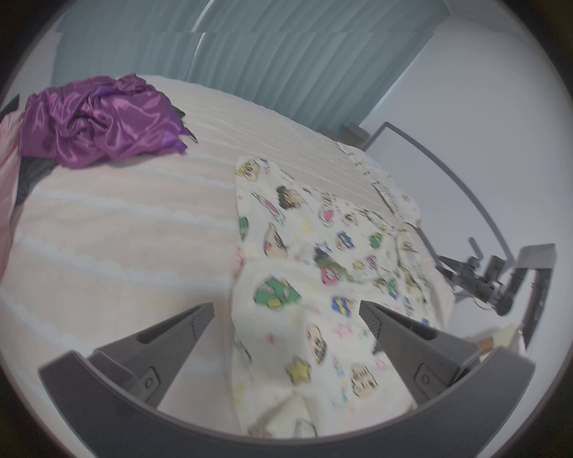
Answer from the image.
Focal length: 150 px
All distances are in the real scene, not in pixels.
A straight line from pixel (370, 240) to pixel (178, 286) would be 38 centimeters long.
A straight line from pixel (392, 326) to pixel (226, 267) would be 15 centimeters long.
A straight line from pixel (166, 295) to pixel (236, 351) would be 8 centimeters long.
